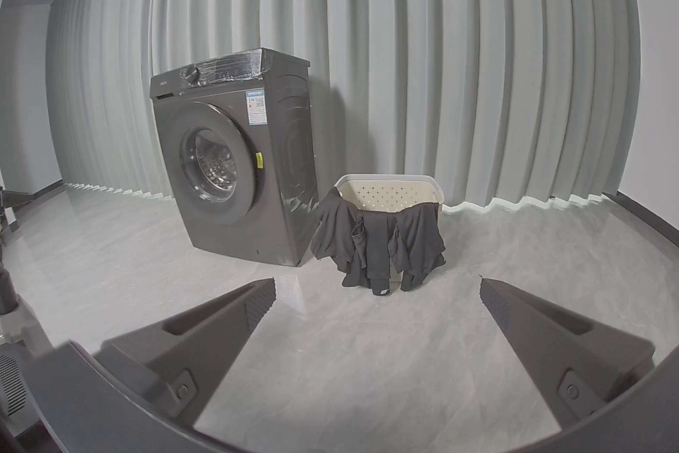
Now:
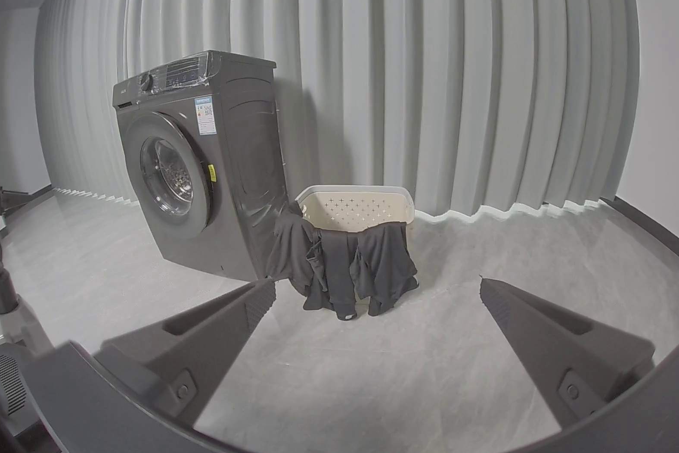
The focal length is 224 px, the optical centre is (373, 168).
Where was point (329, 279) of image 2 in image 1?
[369, 256]
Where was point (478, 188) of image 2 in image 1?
[490, 181]
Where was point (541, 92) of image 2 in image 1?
[548, 93]
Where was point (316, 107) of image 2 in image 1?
[345, 104]
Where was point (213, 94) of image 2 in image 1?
[265, 88]
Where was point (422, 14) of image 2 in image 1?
[442, 20]
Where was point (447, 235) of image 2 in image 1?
[463, 224]
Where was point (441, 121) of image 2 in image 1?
[458, 119]
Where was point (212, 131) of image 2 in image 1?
[263, 122]
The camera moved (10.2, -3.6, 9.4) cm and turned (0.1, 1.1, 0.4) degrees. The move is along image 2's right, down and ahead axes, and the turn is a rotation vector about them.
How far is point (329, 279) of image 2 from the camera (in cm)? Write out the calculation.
Match in image 1: (369, 256)
Lens distortion: too large to triangulate
Depth by eye: about 60.1 cm
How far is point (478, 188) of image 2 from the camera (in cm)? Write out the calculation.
Match in image 1: (490, 181)
Lens distortion: too large to triangulate
Depth by eye: about 115.6 cm
